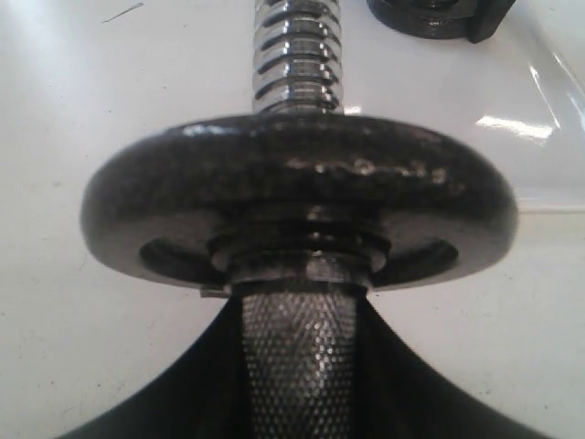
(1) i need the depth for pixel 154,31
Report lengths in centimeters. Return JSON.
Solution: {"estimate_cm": 32.3}
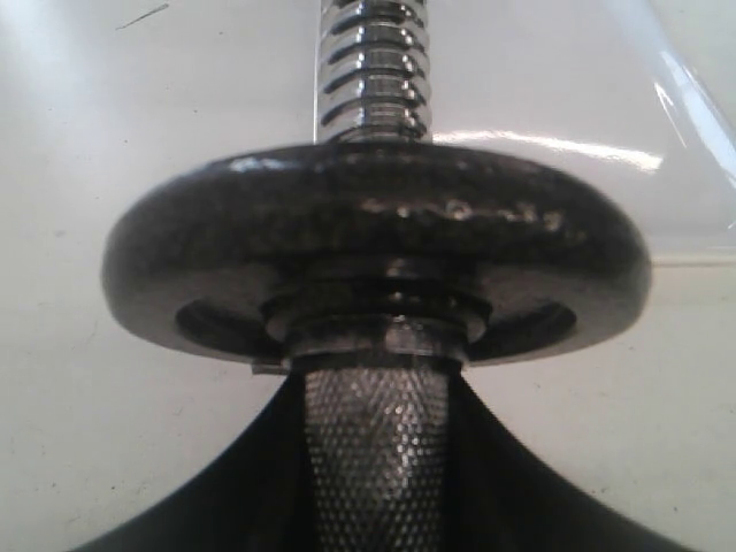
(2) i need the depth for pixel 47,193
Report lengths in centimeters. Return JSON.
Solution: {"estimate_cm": 24.5}
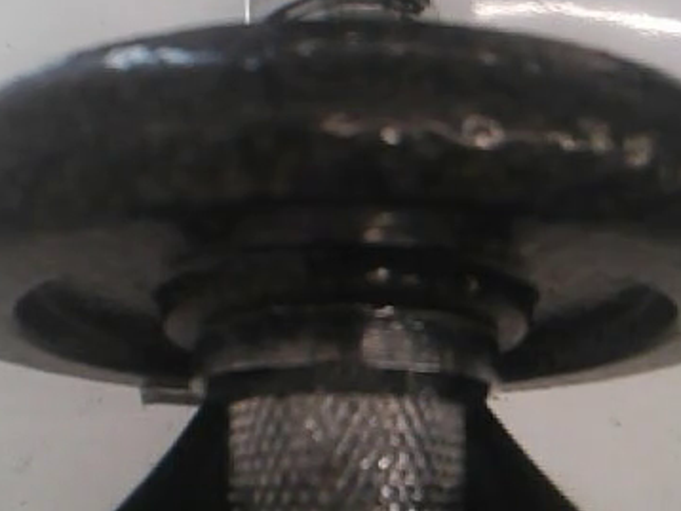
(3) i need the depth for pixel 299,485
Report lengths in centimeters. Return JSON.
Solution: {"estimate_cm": 8.0}
